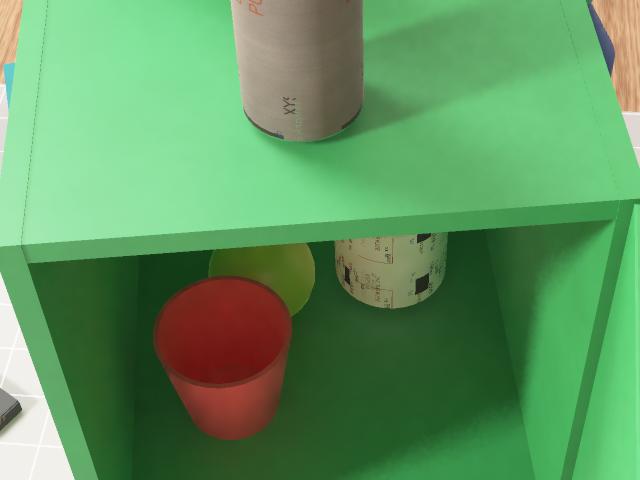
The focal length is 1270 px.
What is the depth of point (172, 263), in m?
0.883
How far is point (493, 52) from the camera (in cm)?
57.7
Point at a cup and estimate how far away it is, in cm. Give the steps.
Position in the image: (223, 350)
Endpoints: (203, 431), (233, 276)
Apparent span = sqrt((233 - 203)^2 + (431 - 276)^2) = 158 px
Physical span: about 9.8 cm
Depth = focal length * physical span / apparent span = 1270 * 9.8 / 158 = 78.8 cm
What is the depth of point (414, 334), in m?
0.836
